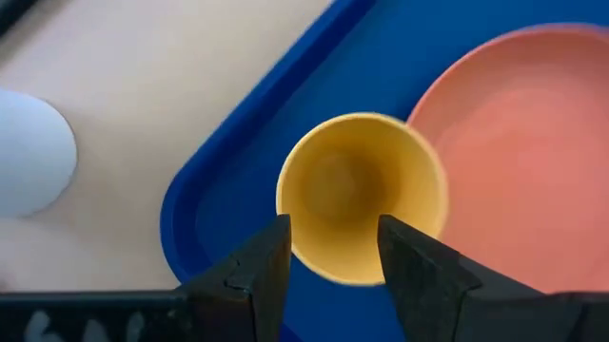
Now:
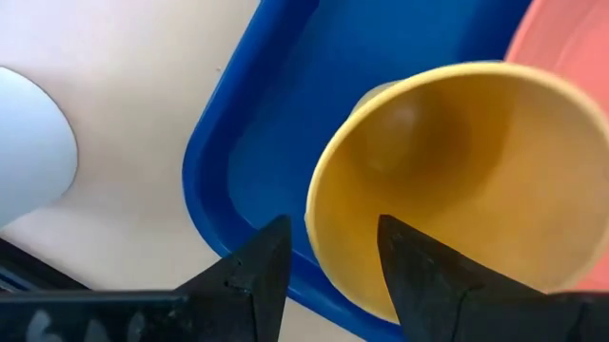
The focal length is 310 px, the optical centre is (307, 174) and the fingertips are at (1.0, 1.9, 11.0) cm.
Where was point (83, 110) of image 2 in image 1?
[93, 142]
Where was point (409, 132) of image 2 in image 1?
[342, 186]
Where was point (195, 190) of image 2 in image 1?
[174, 214]
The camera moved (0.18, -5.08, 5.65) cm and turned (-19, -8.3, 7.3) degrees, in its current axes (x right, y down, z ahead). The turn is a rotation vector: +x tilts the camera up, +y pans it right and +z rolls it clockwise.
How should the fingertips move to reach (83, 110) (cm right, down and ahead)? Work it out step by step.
Same point in image 1: (93, 142)
Lens distortion: small
With the camera's turn undone = (93, 142) rotated by (19, 8.3, -7.3) degrees = (132, 64)
Parallax in x = 132 - 83 = 49 px
Pixels from centre = 132 - 307 = -175 px
Depth = (focal length * move right - pixels from centre * move ahead) / parallax = (310 * 0.18 - (-175) * 5.65) / 49 = (55.8 - (-988.75)) / 49 = 1044.55 / 49 = 21.3 cm
Right of the camera ~ -15.6 cm
Down from the camera ~ -4.5 cm
From the fingertips = (right, down, depth) - fingertips = (-15.6, -4.5, 21.3) - (1.0, 1.9, 11.0) = (-16.6, -6.4, 10.3) cm
Between the fingers? no
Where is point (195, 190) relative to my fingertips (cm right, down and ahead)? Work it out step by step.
Same point in image 1: (174, 214)
Lens distortion: small
With the camera's turn undone = (174, 214) rotated by (19, 8.3, -7.3) degrees = (224, 124)
Parallax in y = 124 - 190 = -66 px
Pixels from centre = 124 - 174 = -50 px
Depth = (focal length * move down - pixels from centre * move ahead) / parallax = (310 * (-5.08) - (-50) * 5.65) / (-66) = (-1574.8 - (-282.5)) / (-66) = -1292.3 / (-66) = 19.6 cm
Right of the camera = (x - centre x) * depth / focal length = (195 - 307) * 19.6 / 310 = -7.1 cm
Down from the camera = (y - centre y) * depth / focal length = (190 - 174) * 19.6 / 310 = 1.0 cm
From the fingertips = (right, down, depth) - fingertips = (-7.1, 1.0, 19.6) - (1.0, 1.9, 11.0) = (-8.1, -0.9, 8.6) cm
Between the fingers? no
